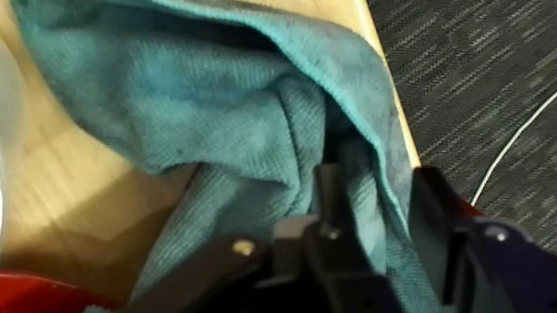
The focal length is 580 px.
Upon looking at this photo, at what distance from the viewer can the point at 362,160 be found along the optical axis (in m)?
0.238

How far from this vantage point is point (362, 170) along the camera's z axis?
238mm

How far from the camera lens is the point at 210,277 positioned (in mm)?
108

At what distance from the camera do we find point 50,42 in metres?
0.229

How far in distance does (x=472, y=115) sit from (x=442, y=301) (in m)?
1.424

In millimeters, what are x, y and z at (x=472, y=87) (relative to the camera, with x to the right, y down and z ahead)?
(487, -174, 1465)

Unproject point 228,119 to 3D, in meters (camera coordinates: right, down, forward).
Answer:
(-0.020, -0.014, 0.229)

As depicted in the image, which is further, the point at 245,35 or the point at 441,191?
the point at 245,35

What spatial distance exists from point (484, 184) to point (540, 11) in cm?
46.1

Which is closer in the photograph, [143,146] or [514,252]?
[514,252]

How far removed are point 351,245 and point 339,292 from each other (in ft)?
0.082

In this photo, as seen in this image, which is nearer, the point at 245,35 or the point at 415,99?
the point at 245,35

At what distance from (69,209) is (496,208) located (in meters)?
1.501

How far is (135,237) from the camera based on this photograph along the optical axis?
10.63 inches

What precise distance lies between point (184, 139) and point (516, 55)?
1417 millimetres

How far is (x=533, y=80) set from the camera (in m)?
1.505

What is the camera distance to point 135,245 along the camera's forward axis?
271 millimetres

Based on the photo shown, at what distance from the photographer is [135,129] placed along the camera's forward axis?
0.765 ft

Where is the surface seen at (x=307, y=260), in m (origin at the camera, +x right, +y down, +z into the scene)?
(0.006, 0.021, 0.121)

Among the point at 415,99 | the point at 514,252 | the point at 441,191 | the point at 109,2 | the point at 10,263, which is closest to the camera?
the point at 514,252

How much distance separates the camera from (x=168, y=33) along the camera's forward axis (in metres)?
0.225

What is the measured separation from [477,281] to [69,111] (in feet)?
0.594

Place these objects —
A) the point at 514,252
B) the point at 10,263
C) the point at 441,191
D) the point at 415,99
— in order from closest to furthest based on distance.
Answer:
the point at 514,252 → the point at 441,191 → the point at 10,263 → the point at 415,99
